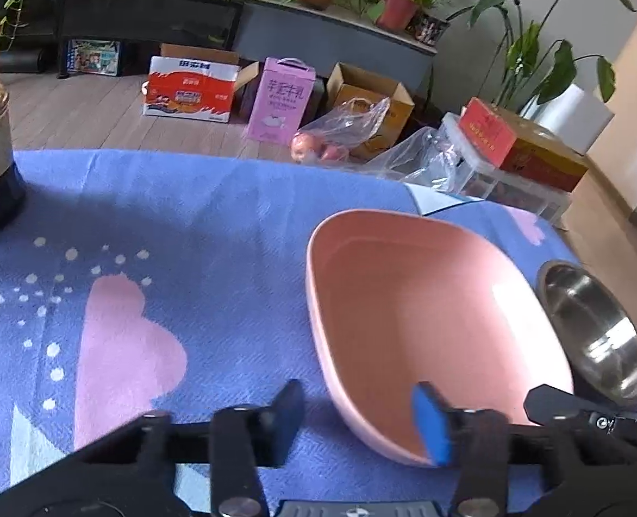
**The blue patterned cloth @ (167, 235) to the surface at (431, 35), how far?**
Approx. 127.3 centimeters

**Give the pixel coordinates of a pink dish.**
(423, 311)

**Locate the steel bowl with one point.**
(597, 328)

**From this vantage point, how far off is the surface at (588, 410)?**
Approx. 12.9 centimeters

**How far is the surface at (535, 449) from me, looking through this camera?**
Approx. 7.5 centimeters

